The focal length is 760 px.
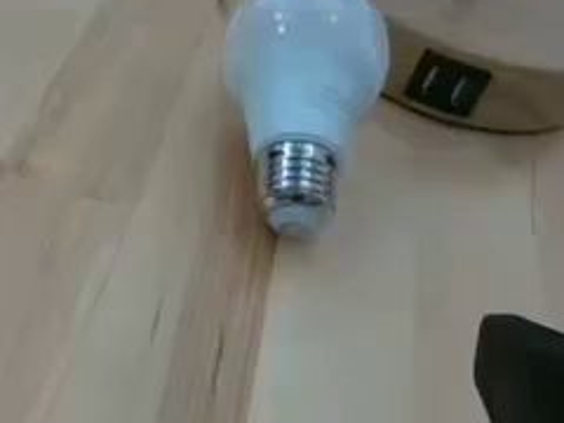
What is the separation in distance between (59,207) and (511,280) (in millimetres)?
154

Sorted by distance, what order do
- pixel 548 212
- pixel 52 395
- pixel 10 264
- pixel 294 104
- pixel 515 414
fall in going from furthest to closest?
1. pixel 548 212
2. pixel 294 104
3. pixel 10 264
4. pixel 52 395
5. pixel 515 414

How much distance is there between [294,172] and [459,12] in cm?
13.9

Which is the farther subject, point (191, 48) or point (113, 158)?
point (191, 48)

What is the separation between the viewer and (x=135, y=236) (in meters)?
0.233

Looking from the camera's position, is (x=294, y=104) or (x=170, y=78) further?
(x=170, y=78)

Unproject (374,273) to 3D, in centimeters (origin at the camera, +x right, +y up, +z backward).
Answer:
(2.9, -2.0, -25.6)

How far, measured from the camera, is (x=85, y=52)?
293 millimetres

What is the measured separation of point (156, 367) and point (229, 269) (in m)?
0.045

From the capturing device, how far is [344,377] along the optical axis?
0.222m

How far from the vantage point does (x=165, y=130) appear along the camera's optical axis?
0.275 meters

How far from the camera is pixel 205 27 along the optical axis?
334 millimetres

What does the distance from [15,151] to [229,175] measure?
7.4 centimetres

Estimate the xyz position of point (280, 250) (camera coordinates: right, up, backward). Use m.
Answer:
(-0.001, -0.012, -0.249)

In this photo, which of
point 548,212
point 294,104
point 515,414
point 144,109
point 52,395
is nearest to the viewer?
point 515,414

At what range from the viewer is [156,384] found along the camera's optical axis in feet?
0.652

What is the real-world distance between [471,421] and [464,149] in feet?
0.434

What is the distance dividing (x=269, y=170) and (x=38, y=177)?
0.243ft

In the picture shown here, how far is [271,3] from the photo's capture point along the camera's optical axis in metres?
0.267

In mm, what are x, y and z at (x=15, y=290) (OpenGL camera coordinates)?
(-75, -22, -205)

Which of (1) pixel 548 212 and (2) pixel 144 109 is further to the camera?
(1) pixel 548 212

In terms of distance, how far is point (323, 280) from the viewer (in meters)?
0.246

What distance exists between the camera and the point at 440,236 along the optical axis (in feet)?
0.918
